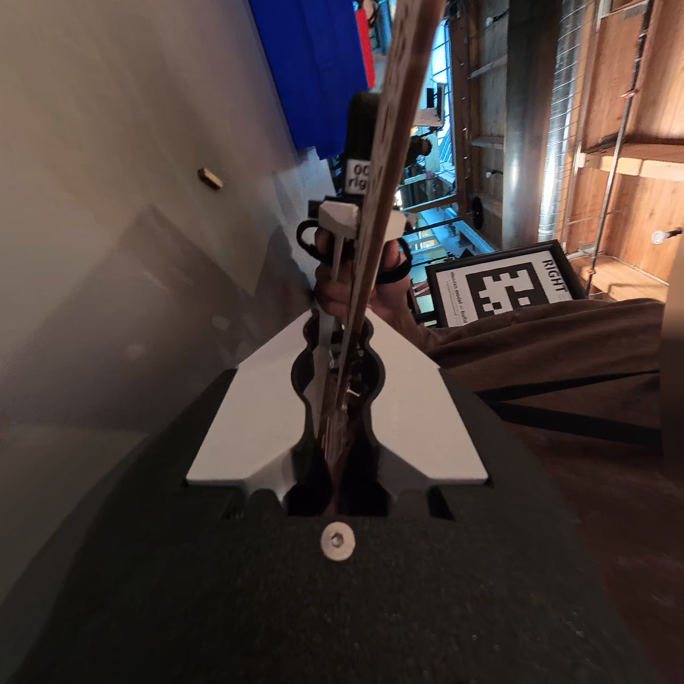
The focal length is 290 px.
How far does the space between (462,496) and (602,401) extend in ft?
1.037

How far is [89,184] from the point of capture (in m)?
0.091

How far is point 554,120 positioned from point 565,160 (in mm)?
408

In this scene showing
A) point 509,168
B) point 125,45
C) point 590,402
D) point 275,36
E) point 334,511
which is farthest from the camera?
point 509,168

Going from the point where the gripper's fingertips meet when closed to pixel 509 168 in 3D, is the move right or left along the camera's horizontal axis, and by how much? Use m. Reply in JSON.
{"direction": "right", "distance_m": 2.171}

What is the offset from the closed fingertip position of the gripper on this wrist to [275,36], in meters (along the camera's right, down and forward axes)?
(-0.072, -0.314, 0.156)

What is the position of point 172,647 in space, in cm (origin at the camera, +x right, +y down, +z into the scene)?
(-2.3, 4.1, 3.9)

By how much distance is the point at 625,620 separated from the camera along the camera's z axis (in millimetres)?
178

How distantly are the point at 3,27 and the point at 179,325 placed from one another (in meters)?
0.091

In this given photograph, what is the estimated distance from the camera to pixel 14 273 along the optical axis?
0.225 feet

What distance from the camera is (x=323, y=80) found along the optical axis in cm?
32.3

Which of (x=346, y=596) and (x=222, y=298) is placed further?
(x=222, y=298)

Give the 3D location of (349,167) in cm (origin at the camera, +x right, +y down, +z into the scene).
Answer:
(0.7, -16.5, 27.1)

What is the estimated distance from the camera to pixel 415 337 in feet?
1.342

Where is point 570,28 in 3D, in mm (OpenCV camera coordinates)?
(2048, -2807, 2568)

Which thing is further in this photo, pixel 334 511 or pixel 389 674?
pixel 334 511

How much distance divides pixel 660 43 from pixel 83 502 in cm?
471.7

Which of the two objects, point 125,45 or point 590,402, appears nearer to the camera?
point 125,45

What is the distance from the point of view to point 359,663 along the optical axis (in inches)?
1.49

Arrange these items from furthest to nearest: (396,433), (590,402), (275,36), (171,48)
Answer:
(275,36), (590,402), (171,48), (396,433)

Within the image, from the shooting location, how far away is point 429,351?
1.366 feet

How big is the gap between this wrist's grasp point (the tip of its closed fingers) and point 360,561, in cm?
11.7

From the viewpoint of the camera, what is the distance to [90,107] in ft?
0.319

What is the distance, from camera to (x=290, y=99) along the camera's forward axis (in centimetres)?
33.9

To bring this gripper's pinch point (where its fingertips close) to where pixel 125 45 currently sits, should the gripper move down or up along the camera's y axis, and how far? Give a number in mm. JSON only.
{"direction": "up", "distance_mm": 108}

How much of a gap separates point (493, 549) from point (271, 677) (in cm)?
3.8

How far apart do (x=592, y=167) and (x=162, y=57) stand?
14.733 feet
